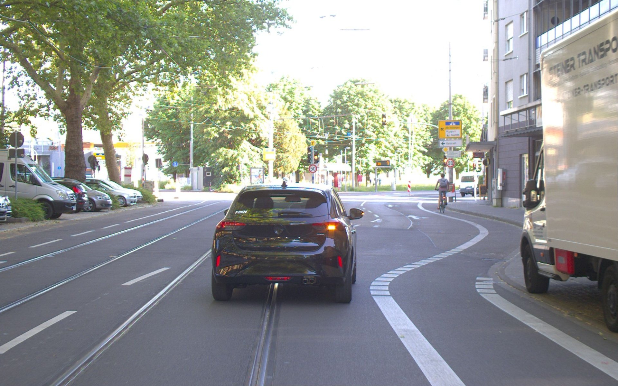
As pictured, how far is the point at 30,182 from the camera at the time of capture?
41.4m

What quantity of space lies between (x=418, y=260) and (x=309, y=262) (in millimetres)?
8668

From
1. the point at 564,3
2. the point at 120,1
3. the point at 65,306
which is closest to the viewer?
the point at 65,306

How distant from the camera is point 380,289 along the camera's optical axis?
15162mm

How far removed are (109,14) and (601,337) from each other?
34936 mm

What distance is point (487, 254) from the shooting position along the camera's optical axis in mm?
22942

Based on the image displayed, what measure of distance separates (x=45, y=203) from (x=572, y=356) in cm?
3273

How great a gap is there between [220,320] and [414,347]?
2582 millimetres

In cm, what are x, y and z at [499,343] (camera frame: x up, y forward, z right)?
(-145, 1040, 181)

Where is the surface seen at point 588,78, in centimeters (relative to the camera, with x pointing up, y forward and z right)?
(118, 1174, 300)

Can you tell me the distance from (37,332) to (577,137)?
6144mm

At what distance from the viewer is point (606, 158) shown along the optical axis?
36.7ft

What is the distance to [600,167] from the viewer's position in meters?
11.3

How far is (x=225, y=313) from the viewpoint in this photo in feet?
41.3

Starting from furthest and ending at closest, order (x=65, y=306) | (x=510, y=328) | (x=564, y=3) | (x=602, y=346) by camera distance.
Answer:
(x=564, y=3), (x=65, y=306), (x=510, y=328), (x=602, y=346)

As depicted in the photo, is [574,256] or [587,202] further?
[574,256]

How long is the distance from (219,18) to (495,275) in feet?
153

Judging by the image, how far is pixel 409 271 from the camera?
18.4 metres

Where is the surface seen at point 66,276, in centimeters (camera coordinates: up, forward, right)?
(-133, 1695, -370)

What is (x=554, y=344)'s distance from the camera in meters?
10.4

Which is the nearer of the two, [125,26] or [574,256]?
[574,256]

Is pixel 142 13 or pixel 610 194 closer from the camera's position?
pixel 610 194

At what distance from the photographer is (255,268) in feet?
41.3
